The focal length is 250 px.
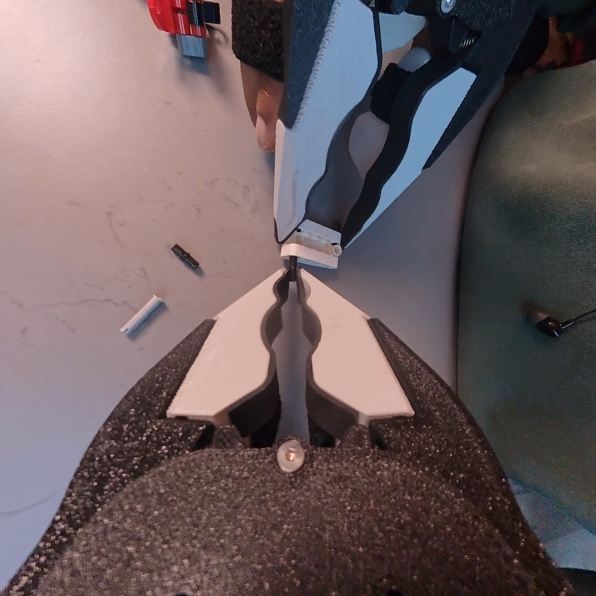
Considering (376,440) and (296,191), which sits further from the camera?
(296,191)

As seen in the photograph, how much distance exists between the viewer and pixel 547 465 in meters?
0.174

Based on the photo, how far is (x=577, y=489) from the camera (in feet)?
0.528

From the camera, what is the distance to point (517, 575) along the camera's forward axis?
38 millimetres

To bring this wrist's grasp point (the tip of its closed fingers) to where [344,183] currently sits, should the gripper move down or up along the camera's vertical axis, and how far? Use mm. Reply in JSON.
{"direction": "up", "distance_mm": 68}

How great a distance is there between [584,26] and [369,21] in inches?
11.68

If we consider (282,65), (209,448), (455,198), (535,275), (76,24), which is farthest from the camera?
(455,198)

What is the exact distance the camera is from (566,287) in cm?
16.5

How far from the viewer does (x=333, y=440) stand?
0.173m

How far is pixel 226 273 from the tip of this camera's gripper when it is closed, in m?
0.043

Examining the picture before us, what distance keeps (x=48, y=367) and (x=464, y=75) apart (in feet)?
0.753

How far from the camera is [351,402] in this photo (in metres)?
0.067

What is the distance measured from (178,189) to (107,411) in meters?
0.124

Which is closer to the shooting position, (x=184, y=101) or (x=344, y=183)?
(x=184, y=101)

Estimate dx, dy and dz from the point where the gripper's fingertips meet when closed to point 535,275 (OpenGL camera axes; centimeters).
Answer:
(16.7, 0.1, -2.4)

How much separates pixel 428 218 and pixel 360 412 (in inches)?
7.89

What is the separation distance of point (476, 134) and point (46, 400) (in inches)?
14.56

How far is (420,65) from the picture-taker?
115 mm

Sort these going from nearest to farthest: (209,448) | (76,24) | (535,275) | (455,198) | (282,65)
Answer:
(209,448) < (282,65) < (76,24) < (535,275) < (455,198)

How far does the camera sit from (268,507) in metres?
0.045

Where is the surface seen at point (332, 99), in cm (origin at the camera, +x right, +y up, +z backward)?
(1.4, 7.8, -9.8)

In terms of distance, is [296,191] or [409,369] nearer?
[409,369]

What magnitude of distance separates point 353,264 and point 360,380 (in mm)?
125

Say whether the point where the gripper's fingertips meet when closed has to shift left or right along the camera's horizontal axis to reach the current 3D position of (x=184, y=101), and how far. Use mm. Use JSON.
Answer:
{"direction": "left", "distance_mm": 64}

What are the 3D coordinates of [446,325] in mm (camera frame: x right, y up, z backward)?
(132, -24, -222)

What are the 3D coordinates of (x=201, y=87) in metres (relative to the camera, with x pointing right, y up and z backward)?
(-0.056, 0.122, -0.144)

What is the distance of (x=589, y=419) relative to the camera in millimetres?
156
